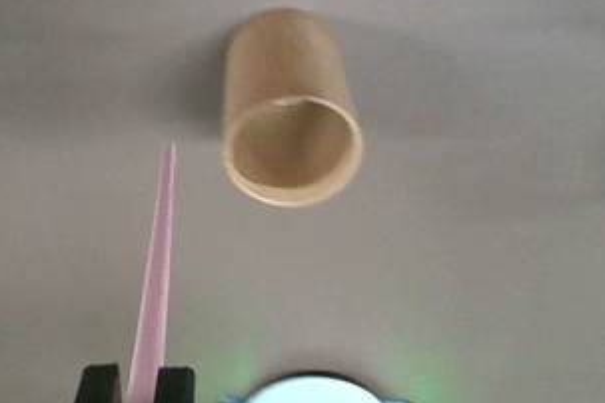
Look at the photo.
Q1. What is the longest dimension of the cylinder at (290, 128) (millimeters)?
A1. 136 millimeters

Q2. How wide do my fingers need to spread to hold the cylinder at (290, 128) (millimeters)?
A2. 78 millimeters

